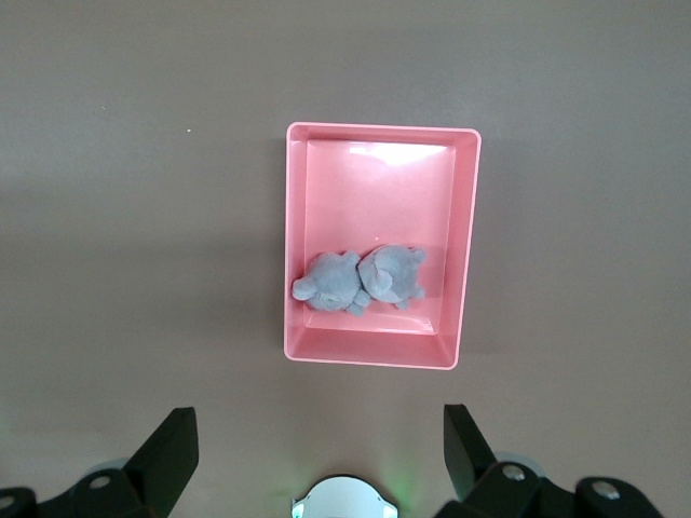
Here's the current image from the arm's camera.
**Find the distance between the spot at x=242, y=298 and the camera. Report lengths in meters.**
0.670m

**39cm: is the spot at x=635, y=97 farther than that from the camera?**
Yes

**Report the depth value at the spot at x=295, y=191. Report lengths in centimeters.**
56.8cm

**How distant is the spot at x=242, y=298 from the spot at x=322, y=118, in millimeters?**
305mm

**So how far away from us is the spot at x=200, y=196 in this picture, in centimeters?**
64.1cm

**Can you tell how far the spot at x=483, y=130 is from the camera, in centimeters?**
59.3cm

